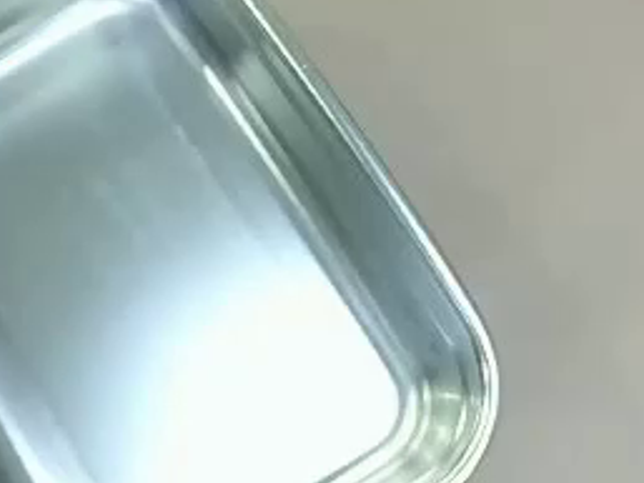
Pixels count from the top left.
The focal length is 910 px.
camera to pixel column 51, row 81 distance pls
Approximately 0.265 m.
Need depth of pixel column 161, row 416 from the camera.
0.242 m, roughly.
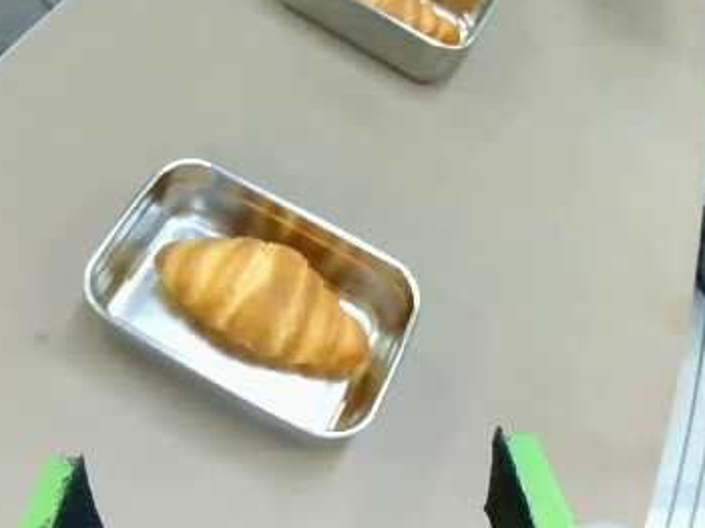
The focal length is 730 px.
camera to pixel column 495, row 117 distance pls
Approximately 0.635 m.
Need depth of pixel column 619, row 430 from the camera.
0.518 m, roughly.
